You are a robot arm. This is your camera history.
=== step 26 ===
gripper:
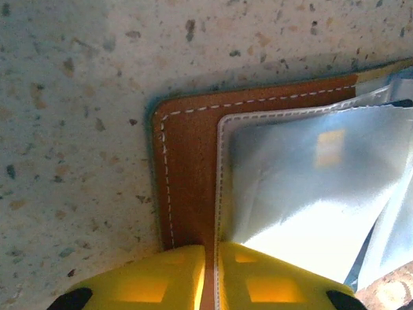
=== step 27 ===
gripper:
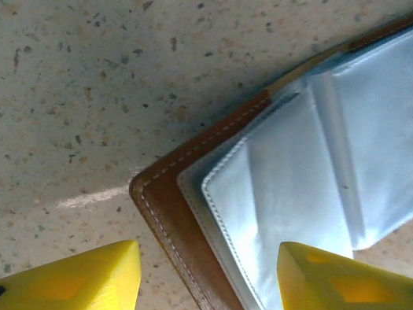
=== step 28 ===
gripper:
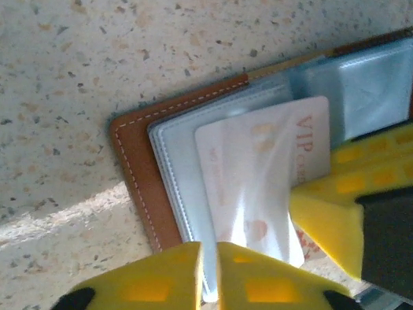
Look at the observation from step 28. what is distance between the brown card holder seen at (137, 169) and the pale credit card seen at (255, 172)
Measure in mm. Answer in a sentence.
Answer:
The actual distance between the brown card holder seen at (137, 169) and the pale credit card seen at (255, 172) is close to 48 mm.
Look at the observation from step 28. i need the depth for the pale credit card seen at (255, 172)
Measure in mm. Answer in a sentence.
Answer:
The distance between the camera and the pale credit card seen at (255, 172) comes out to 126 mm.
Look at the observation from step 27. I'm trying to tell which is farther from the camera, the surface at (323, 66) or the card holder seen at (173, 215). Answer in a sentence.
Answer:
Of the surface at (323, 66) and the card holder seen at (173, 215), the more distant from the viewpoint is the surface at (323, 66).
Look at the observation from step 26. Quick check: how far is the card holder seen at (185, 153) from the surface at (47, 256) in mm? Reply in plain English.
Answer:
Straight-line distance, the card holder seen at (185, 153) to the surface at (47, 256): 41 mm.
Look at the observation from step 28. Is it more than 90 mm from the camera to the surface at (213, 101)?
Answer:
yes
